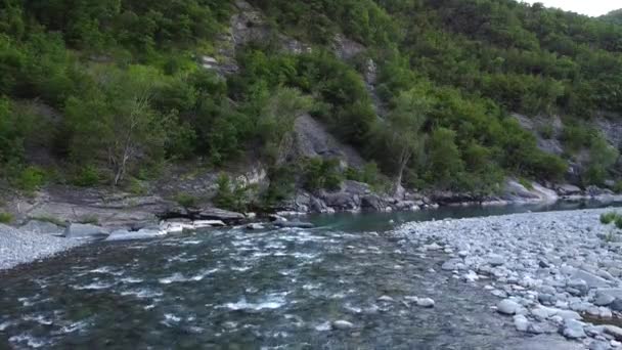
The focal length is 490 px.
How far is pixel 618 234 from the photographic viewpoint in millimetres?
20219

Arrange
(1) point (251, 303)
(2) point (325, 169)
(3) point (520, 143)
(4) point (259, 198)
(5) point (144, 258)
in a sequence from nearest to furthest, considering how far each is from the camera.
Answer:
(1) point (251, 303) < (5) point (144, 258) < (4) point (259, 198) < (2) point (325, 169) < (3) point (520, 143)

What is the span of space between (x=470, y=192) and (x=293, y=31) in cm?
3584

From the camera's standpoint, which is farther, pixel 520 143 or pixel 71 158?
pixel 520 143

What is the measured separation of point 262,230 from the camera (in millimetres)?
26547

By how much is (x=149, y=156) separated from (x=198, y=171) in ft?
12.5

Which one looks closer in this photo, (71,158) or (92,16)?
(71,158)

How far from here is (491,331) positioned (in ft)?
32.5

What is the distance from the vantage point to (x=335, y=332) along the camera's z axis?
1009 centimetres

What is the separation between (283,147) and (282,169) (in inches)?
119

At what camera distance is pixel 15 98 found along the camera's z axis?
36.2 m

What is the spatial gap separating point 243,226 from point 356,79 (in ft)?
132

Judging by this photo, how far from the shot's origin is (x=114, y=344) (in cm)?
931

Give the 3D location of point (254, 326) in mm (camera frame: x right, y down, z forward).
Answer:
(-1210, 3237, 10406)

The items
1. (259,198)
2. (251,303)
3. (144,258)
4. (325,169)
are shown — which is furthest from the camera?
(325,169)

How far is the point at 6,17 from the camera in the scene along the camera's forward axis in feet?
149

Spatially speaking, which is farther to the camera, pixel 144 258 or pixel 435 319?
pixel 144 258

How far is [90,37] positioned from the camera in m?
49.7

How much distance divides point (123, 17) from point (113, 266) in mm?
45979

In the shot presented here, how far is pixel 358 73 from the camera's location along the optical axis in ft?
238

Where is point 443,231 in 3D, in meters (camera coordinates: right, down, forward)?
(6.79, 2.91, 25.03)

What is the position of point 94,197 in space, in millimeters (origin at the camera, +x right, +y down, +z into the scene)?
(-13166, 1338, 29719)

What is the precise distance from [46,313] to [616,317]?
12.5 metres
